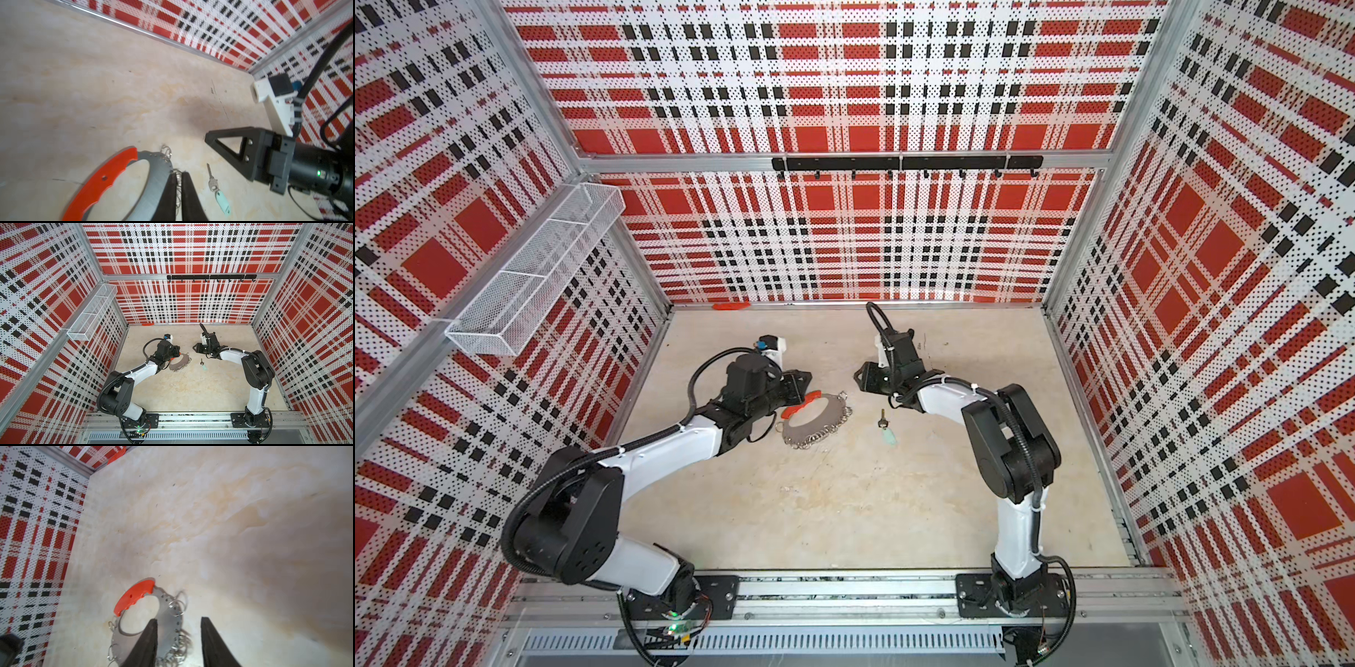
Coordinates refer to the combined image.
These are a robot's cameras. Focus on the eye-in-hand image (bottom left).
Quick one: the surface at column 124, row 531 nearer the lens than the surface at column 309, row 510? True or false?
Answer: false
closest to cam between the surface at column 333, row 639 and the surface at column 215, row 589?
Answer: the surface at column 333, row 639
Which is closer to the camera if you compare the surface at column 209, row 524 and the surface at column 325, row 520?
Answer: the surface at column 325, row 520
